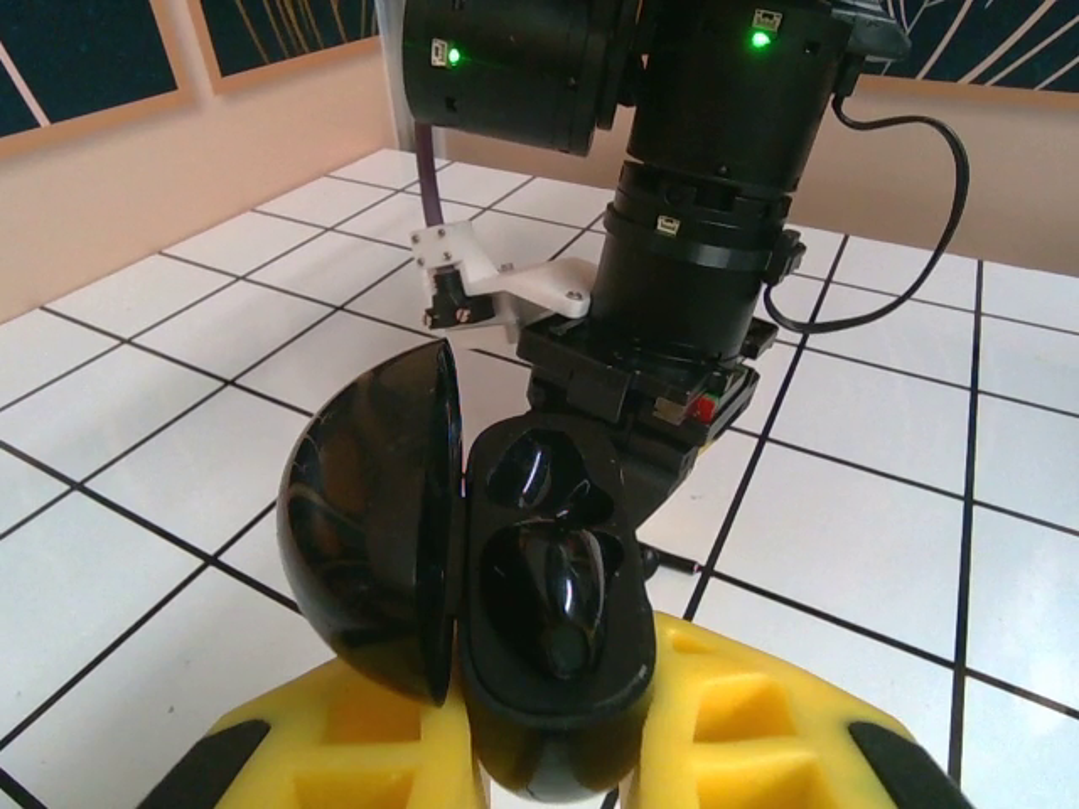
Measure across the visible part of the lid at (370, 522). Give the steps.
True size ≈ 3.3 cm
Edge pixels: (368, 372), (373, 677)
Apparent size = √((373 - 368)² + (677 - 372)²) = 305 px
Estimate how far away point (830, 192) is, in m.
0.607
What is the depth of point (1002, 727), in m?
0.237
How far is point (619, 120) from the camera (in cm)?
66.6
